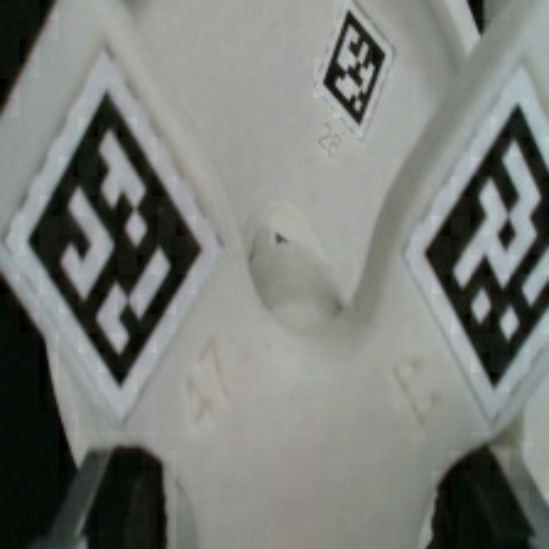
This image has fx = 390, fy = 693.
The spot at pixel (x=346, y=506) has a depth from the camera of 6.3 centimetres.
The spot at pixel (x=346, y=452) lies at roughly 6.2 centimetres from the camera.
Of the spot at pixel (x=47, y=368) and the spot at pixel (x=383, y=457), the shallower in depth is the spot at pixel (x=383, y=457).
From the camera's viewpoint, the closer of the spot at pixel (x=104, y=123) and the spot at pixel (x=376, y=197) is the spot at pixel (x=104, y=123).
The real-world distance between the spot at pixel (x=383, y=457) and the spot at pixel (x=403, y=33) is approximately 14.3 centimetres.
From the viewpoint of this photo, the spot at pixel (x=403, y=33) is 17.5 centimetres away.
